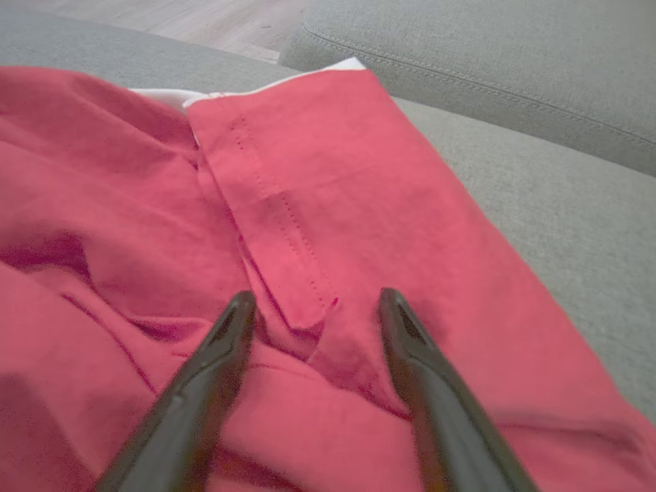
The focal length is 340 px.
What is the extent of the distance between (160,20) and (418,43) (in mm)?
1152

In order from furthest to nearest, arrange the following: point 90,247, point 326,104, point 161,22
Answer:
1. point 161,22
2. point 326,104
3. point 90,247

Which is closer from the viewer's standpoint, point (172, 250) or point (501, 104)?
point (172, 250)

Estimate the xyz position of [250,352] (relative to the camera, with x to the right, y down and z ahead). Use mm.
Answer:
(-21, 29, 90)

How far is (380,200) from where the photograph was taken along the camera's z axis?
11.6cm

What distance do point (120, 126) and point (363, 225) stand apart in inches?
3.88

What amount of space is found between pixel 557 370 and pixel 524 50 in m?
0.393

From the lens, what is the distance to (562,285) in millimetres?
141

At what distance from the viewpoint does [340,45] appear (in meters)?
0.389

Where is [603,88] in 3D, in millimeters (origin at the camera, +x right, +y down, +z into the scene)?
(273, -156, 349)

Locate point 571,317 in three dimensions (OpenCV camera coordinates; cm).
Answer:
(9.4, 2.8, 13.0)

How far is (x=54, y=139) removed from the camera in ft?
0.378

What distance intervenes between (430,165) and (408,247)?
0.115 feet

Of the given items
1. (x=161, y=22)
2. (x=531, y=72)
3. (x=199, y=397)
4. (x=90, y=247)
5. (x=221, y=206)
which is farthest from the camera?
(x=161, y=22)

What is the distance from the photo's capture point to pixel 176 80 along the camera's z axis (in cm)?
21.6

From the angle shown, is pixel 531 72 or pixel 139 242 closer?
pixel 139 242

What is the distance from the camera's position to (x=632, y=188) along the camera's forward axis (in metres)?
0.209

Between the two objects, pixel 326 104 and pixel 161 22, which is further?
pixel 161 22

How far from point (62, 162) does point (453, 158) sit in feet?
0.596

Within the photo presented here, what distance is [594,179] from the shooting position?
20.7 cm

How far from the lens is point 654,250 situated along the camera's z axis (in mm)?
167

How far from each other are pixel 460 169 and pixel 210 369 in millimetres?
165

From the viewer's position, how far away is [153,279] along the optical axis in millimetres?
95
